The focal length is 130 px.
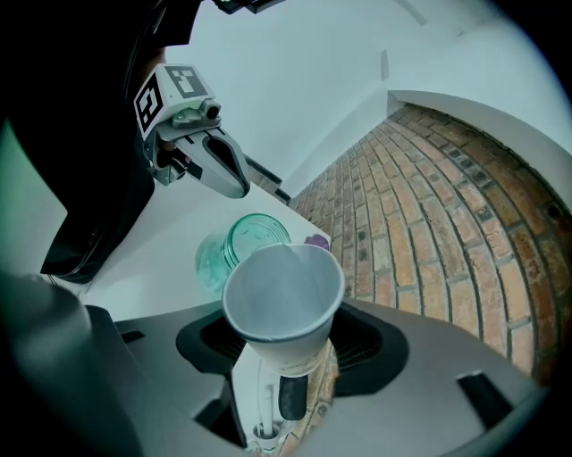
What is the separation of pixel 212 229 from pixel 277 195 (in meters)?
1.318

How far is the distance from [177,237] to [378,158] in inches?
34.41

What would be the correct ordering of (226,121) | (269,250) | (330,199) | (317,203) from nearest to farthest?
(269,250), (330,199), (317,203), (226,121)

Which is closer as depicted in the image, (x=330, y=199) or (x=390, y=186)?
(x=390, y=186)

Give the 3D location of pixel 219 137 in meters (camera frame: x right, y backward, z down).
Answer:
(-0.091, -0.143, -0.123)

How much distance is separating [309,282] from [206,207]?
0.346 meters

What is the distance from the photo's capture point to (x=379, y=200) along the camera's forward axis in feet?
1.463

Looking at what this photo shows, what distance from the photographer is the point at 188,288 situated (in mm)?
236

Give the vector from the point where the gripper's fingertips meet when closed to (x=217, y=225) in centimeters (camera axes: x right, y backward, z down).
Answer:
(-18.1, -22.3, -6.7)

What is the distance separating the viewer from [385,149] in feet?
1.789

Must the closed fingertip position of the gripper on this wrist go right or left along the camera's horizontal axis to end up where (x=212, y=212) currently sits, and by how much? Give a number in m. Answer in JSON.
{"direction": "left", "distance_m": 0.201}

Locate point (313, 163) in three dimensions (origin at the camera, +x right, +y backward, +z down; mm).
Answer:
(233, -1200, -645)

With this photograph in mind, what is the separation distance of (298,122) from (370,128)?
0.595 meters

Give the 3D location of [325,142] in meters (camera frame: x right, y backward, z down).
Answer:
(0.318, -1.020, -0.768)

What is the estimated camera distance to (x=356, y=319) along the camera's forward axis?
0.220 ft

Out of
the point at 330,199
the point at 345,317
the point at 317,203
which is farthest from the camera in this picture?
the point at 317,203

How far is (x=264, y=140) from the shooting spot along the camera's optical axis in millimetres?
1211

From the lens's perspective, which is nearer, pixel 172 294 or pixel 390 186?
pixel 172 294

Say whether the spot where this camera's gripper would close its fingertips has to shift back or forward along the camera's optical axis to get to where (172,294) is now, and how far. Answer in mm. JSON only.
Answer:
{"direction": "forward", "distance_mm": 107}

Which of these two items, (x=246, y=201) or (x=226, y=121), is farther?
(x=226, y=121)

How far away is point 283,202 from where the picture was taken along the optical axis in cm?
158.1

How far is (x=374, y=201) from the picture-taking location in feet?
1.538

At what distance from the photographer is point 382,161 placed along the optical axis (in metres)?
0.532

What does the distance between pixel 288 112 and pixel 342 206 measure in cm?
100.0

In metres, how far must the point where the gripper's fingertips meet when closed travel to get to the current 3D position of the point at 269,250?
0.038

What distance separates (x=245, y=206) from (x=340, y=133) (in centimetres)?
104.8

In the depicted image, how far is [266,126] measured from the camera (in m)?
1.087
